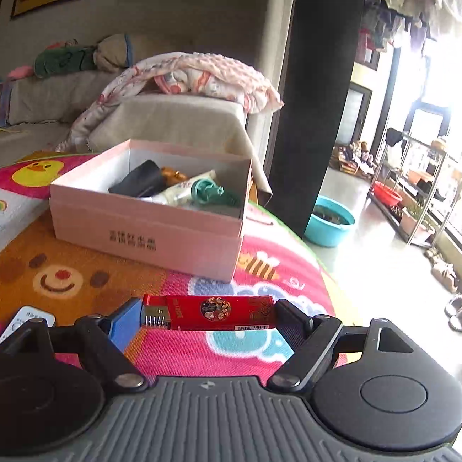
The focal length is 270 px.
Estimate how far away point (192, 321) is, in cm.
13.6
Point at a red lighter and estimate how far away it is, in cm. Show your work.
Position in the image: (165, 311)
Endpoints: (208, 295), (208, 330)
Apparent size = 330 - 295 = 35 px
Actual size ≈ 1.9 cm
Depth = focal length * actual size / apparent size = 270 * 1.9 / 35 = 14.7 cm
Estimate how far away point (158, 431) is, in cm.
3.8
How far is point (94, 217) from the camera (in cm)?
24.0
